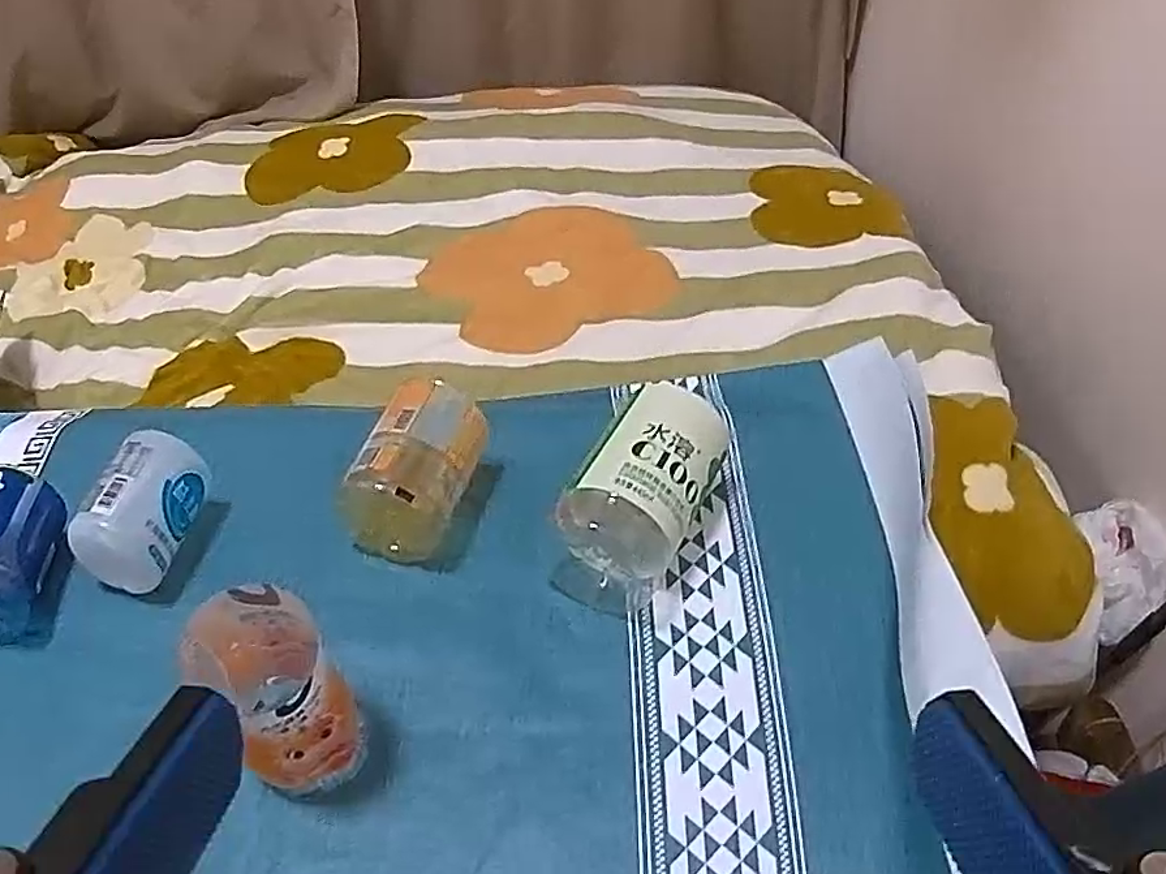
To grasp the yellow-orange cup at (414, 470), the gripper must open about 57mm.
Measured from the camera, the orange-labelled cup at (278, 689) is 285mm away.
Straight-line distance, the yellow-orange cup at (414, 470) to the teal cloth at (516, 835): 178mm.
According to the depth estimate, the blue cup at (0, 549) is 355mm from the camera.
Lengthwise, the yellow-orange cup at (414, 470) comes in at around 98mm.
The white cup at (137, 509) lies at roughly 373mm from the camera.
